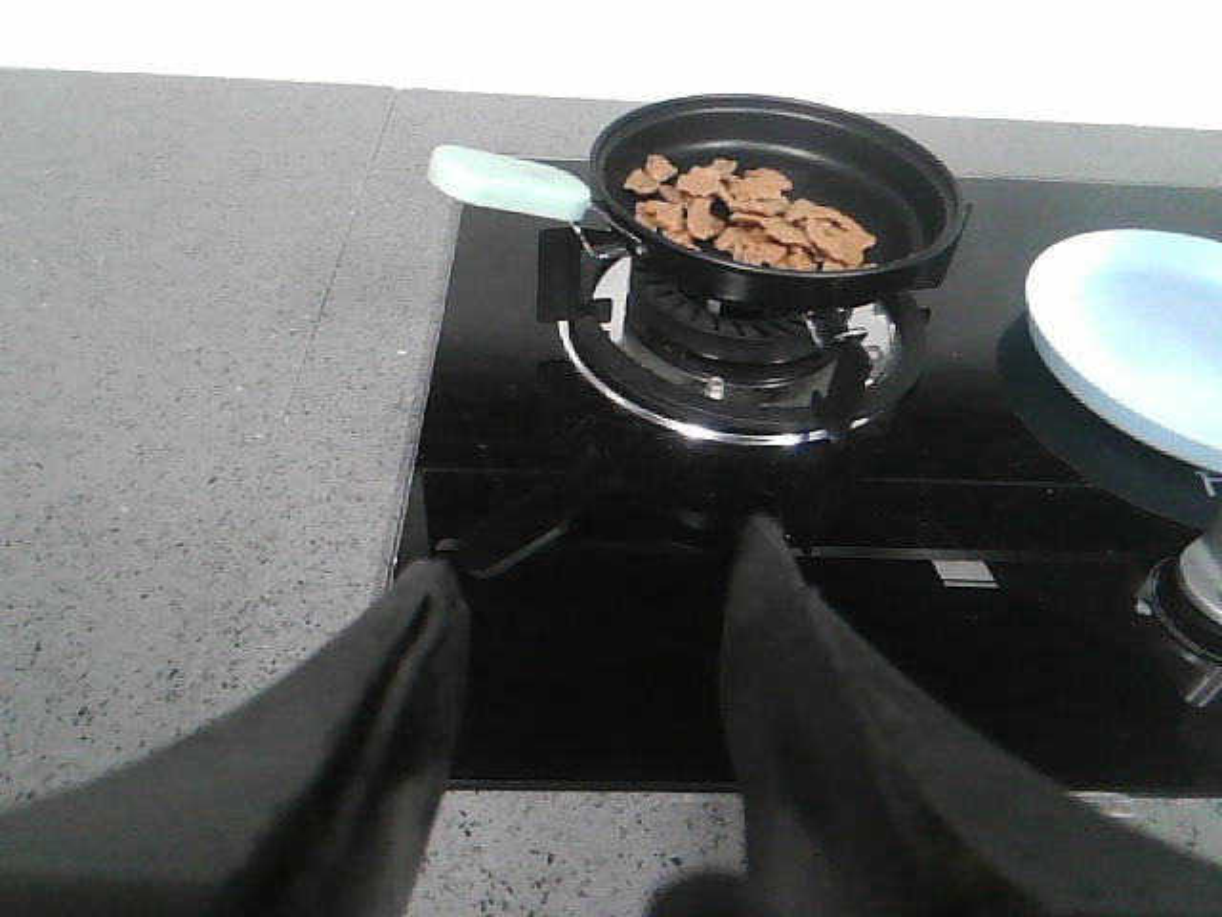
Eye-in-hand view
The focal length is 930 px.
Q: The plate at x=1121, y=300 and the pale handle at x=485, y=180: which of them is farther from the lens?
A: The plate.
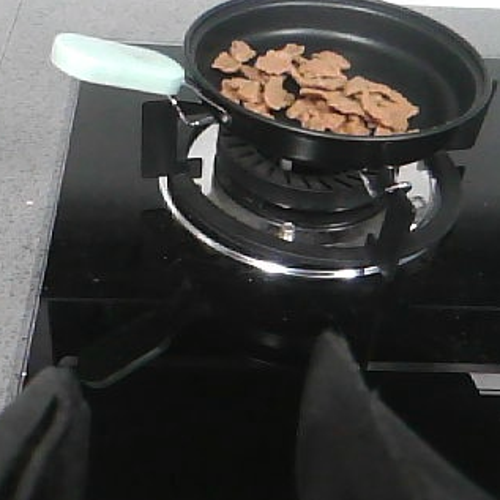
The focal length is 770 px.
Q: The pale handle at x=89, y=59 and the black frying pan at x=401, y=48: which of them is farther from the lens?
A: The black frying pan.
